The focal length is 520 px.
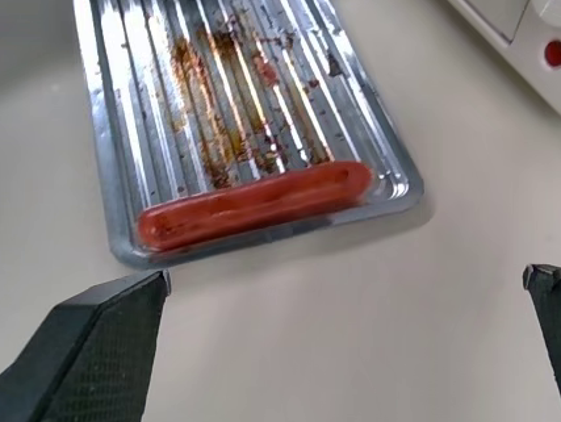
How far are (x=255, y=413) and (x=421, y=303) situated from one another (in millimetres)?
80

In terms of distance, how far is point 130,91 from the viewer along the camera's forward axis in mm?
276

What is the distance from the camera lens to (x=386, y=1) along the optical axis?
1.161 ft

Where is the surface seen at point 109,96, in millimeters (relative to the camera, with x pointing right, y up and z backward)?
(-85, 57, -270)

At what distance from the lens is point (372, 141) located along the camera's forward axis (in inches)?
10.34

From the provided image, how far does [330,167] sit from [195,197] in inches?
2.39

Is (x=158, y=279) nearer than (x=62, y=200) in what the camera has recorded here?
Yes

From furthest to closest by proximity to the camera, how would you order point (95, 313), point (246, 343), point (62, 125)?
1. point (62, 125)
2. point (246, 343)
3. point (95, 313)

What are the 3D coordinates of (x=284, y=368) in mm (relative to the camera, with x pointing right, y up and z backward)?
(2, -59, -190)

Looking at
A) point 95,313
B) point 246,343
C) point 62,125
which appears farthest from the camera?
point 62,125

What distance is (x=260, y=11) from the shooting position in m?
0.325

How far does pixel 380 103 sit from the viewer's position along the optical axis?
0.275m

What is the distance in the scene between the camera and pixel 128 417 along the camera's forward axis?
8.0 centimetres

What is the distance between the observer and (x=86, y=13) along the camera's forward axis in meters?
0.307

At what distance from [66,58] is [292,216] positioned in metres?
0.169

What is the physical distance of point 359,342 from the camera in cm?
19.7

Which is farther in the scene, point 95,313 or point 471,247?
point 471,247

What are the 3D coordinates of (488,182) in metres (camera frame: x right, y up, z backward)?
(0.105, 0.015, -0.255)

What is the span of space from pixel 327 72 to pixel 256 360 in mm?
172

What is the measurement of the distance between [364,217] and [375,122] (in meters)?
0.063

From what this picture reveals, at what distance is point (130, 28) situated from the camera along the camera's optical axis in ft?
1.007

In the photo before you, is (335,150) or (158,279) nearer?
(158,279)

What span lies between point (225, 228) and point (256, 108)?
3.39 inches
